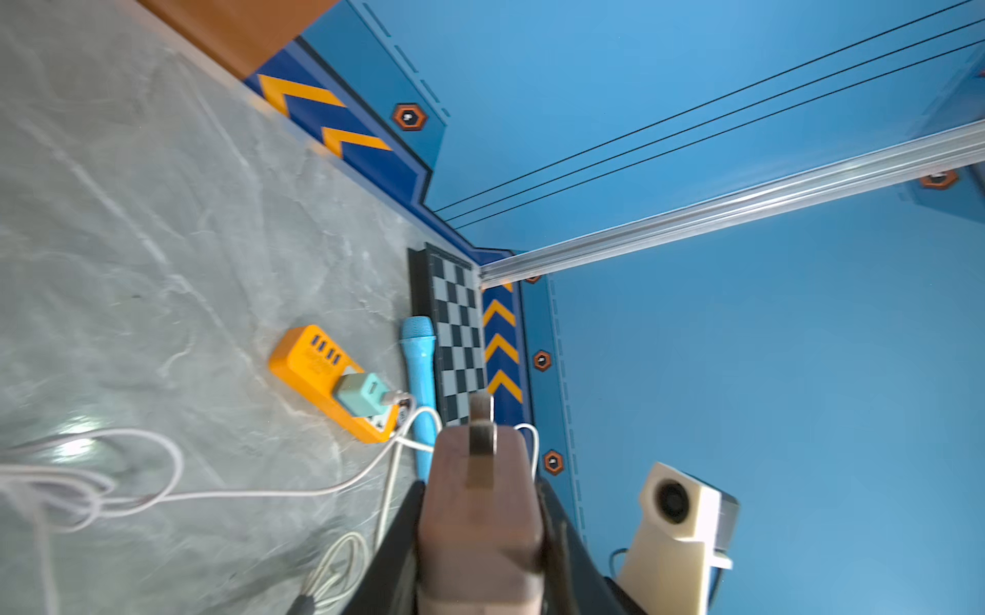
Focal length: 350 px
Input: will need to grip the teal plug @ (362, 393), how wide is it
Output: I'd put it at 5.0 centimeters.
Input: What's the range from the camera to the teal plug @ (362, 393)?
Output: About 33.6 centimeters.
